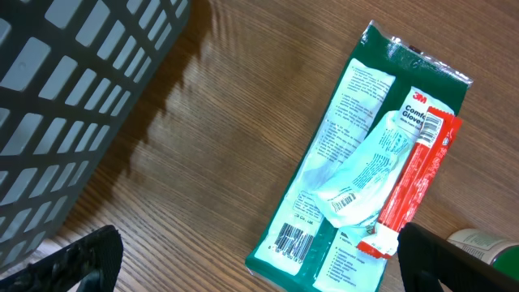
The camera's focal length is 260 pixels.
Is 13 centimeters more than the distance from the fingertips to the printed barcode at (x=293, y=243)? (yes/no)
No.
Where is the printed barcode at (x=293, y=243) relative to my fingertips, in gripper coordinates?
Right 3.4 centimeters, down 13.8 centimeters and forward 12.8 centimeters.
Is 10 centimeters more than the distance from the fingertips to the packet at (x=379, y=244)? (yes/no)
No.
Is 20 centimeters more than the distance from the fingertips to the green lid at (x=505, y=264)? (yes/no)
No.
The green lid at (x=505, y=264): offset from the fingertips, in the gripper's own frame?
Right 21.5 centimeters, down 12.3 centimeters and forward 9.0 centimeters.
